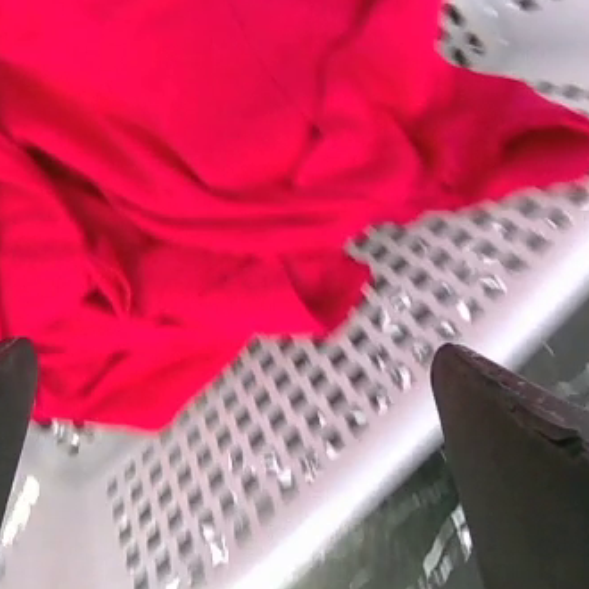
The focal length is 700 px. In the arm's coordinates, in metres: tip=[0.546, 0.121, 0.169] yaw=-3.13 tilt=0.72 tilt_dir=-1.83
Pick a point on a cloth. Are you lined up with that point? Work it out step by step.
Cloth: pixel (116, 156)
Spot straight below the gripper: (170, 275)
Gap right in the image: about -0.018 m
Gap up in the image: about 0.043 m
Image right, in the arm's axes = (cos(yaw), sin(yaw)) = (cos(-3.13), sin(-3.13)) = (-1.000, -0.012)
Image up, in the arm's axes = (-sin(yaw), cos(yaw)) = (0.012, -1.000)
Move = gap right * image right + gap up * image up = -0.018 * (-1.000, -0.012) + 0.043 * (0.012, -1.000) = (0.019, -0.043) m
Goal = tip + move = (0.546, 0.121) + (0.019, -0.043) = (0.565, 0.078) m
Length of the move = sqrt(0.019^2 + (-0.043)^2) = 0.047 m
Lined up (within 0.02 m)? 0.047 >= 0.02, so no
